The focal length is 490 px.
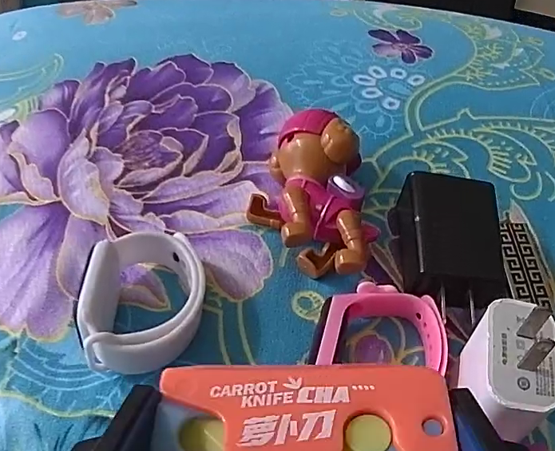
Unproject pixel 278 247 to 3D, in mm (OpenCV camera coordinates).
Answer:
(0, 9, 215)

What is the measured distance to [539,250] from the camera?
0.217 meters

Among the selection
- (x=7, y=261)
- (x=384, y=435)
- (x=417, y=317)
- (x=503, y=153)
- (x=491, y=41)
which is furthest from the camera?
(x=491, y=41)

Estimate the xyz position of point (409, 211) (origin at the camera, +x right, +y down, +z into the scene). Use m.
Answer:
(0.056, -0.006, 0.202)

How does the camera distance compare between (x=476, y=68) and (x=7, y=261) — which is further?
(x=476, y=68)

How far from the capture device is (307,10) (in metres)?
0.360

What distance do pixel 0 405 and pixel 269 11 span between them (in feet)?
1.084

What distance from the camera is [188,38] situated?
0.341m

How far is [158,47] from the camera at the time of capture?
33.5cm

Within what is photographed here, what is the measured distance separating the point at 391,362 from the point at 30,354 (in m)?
0.146

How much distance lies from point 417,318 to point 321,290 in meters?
0.041

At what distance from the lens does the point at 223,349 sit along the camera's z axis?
183mm

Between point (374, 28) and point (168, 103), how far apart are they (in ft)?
0.529

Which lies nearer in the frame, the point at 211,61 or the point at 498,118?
the point at 498,118

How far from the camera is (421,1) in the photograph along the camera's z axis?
115.6cm

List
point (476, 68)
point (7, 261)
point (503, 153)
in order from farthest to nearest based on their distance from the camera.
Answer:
1. point (476, 68)
2. point (503, 153)
3. point (7, 261)

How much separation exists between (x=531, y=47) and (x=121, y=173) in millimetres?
315

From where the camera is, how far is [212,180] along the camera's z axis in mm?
247

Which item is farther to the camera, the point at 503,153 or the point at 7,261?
the point at 503,153

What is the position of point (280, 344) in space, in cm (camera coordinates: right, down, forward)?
(0.1, 4.6, 18.4)

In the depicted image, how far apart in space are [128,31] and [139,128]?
13.3 cm

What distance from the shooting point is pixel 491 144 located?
0.856ft

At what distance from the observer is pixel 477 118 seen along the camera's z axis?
0.274 metres
